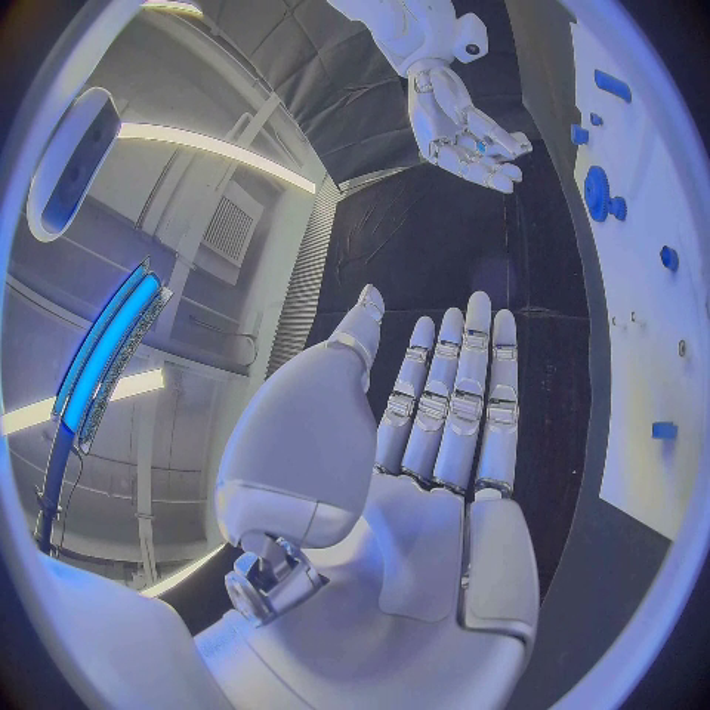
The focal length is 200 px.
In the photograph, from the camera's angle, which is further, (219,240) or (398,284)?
(219,240)

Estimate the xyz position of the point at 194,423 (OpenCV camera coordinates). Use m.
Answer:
(-1.679, 0.549, 1.607)

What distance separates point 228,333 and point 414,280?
6.062 feet

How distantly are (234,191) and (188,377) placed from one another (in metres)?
1.557

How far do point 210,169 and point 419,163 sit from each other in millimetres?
1748

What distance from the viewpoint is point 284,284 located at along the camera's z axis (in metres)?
1.630

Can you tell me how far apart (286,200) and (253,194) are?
14.94 inches

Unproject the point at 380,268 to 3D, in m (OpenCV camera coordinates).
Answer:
(0.115, -0.355, 0.952)

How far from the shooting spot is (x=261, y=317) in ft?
5.617

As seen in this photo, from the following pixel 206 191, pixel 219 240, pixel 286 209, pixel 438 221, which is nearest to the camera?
pixel 438 221

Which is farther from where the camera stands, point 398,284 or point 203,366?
point 203,366

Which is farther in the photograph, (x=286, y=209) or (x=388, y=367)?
(x=286, y=209)

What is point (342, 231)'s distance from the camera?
4.002ft

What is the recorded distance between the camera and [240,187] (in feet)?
5.115

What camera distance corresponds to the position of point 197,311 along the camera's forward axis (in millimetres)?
1528

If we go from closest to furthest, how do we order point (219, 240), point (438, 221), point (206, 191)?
point (438, 221), point (206, 191), point (219, 240)

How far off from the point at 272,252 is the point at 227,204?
62.8 cm

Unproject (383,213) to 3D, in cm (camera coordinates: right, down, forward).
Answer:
(14.8, -65.2, 101.6)

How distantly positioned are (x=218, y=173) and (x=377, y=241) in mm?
1617

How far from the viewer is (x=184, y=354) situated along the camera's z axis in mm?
1418

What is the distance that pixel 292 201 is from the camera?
1877 mm

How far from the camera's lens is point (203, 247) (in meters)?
1.427

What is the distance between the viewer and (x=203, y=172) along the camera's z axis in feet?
3.783
